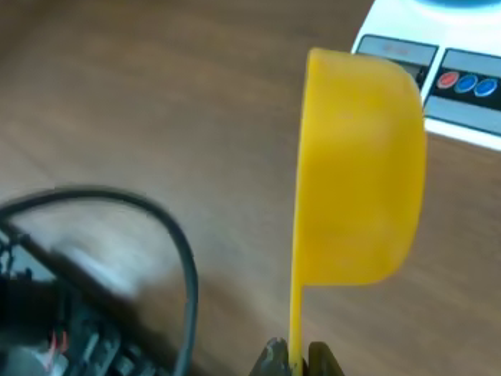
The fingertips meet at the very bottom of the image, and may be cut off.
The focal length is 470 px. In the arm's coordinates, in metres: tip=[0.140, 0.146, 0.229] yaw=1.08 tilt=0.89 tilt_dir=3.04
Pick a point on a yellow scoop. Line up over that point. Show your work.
Yellow scoop: pixel (362, 124)
Going straight down, the gripper lands at: (464, 372)
Error right in the picture: about 0.017 m (measured in the arm's xy plane; from this camera angle, the point appears left of the landing spot)
Error up in the picture: about 0.047 m
Picture right, in the arm's axes = (cos(yaw), sin(yaw)) = (cos(1.08), sin(1.08)) = (0.471, 0.882)
Picture up, in the arm's axes = (-sin(yaw), cos(yaw)) = (-0.882, 0.471)
Move = error right * picture right + error up * picture up = 0.017 * (0.471, 0.882) + 0.047 * (-0.882, 0.471) = (-0.033, 0.037) m
Goal = tip + move = (0.140, 0.146) + (-0.033, 0.037) = (0.107, 0.183) m
Length of the move = sqrt((-0.033)^2 + 0.037^2) = 0.050 m
Lined up already (within 0.02 m)? 0.050 >= 0.02, so no
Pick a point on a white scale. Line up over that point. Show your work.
White scale: pixel (494, 43)
Going straight down, the gripper lands at: (464, 372)
Error right in the picture: about 0.050 m
Error up in the picture: about 0.222 m
Picture right, in the arm's axes = (cos(yaw), sin(yaw)) = (cos(1.08), sin(1.08)) = (0.471, 0.882)
Picture up, in the arm's axes = (-sin(yaw), cos(yaw)) = (-0.882, 0.471)
Move = error right * picture right + error up * picture up = 0.050 * (0.471, 0.882) + 0.222 * (-0.882, 0.471) = (-0.172, 0.149) m
Goal = tip + move = (0.140, 0.146) + (-0.172, 0.149) = (-0.032, 0.295) m
Length of the move = sqrt((-0.172)^2 + 0.149^2) = 0.228 m
Lined up already (within 0.02 m)? 0.228 >= 0.02, so no
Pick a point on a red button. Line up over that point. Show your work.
Red button: pixel (448, 78)
Going straight down, the gripper lands at: (464, 372)
Error right in the picture: about 0.015 m (measured in the arm's xy plane; from this camera angle, the point appears left of the landing spot)
Error up in the picture: about 0.205 m
Picture right, in the arm's axes = (cos(yaw), sin(yaw)) = (cos(1.08), sin(1.08)) = (0.471, 0.882)
Picture up, in the arm's axes = (-sin(yaw), cos(yaw)) = (-0.882, 0.471)
Move = error right * picture right + error up * picture up = 0.015 * (0.471, 0.882) + 0.205 * (-0.882, 0.471) = (-0.174, 0.110) m
Goal = tip + move = (0.140, 0.146) + (-0.174, 0.110) = (-0.034, 0.256) m
Length of the move = sqrt((-0.174)^2 + 0.110^2) = 0.206 m
Lined up already (within 0.02 m)? 0.206 >= 0.02, so no
